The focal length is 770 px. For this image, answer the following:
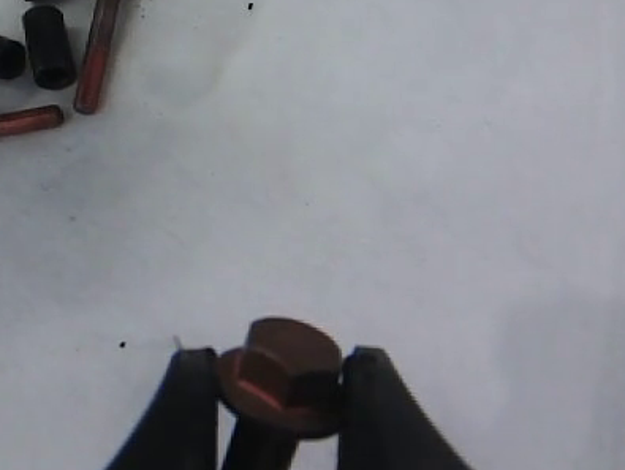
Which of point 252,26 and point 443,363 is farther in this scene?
point 252,26

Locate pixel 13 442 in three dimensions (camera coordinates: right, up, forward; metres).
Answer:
(-0.106, -0.073, 0.277)

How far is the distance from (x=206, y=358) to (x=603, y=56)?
237 millimetres

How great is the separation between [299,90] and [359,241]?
6.8cm

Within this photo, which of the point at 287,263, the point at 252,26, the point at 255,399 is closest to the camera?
the point at 255,399

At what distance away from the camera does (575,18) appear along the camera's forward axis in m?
0.296

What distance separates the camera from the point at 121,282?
0.952 feet

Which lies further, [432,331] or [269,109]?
[269,109]

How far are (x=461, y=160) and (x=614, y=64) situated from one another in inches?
2.64

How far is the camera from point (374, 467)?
0.082 meters

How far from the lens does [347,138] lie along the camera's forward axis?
294mm

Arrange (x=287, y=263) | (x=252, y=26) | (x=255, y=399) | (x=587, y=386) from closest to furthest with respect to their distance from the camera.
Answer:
(x=255, y=399), (x=587, y=386), (x=287, y=263), (x=252, y=26)

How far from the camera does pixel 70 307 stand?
29.0cm

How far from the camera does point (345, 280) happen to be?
0.907ft

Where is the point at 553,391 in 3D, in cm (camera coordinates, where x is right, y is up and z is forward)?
(7.5, -4.9, 25.3)

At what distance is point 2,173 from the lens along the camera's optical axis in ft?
1.032

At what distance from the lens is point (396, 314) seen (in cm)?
27.0

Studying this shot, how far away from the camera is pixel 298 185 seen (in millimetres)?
291

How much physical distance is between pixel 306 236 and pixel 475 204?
6.2cm

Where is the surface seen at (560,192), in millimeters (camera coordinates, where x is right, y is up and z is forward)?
(86, 15, 274)

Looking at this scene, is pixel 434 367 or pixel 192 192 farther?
pixel 192 192

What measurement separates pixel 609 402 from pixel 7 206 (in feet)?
0.762

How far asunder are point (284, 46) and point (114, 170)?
86mm
